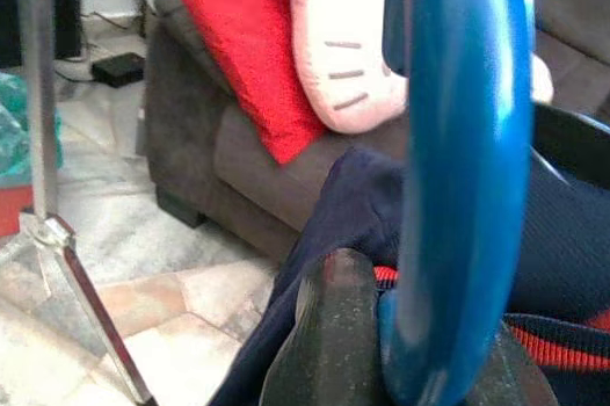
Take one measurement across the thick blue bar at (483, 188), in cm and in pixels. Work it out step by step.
Physical size ≈ 1.2 cm
Opposite edges: (406, 183), (527, 192)
Apparent size = √((527 - 406)² + (192 - 183)²) = 121 px
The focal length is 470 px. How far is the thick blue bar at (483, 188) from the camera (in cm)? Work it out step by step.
Depth = focal length · physical size / apparent size = 470 · 1.2 / 121 = 4.7 cm
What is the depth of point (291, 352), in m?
0.065
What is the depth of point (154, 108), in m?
0.949
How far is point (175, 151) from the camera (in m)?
0.973
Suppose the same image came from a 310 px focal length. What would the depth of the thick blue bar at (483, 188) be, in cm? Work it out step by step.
Depth = focal length · physical size / apparent size = 310 · 1.2 / 121 = 3.1 cm
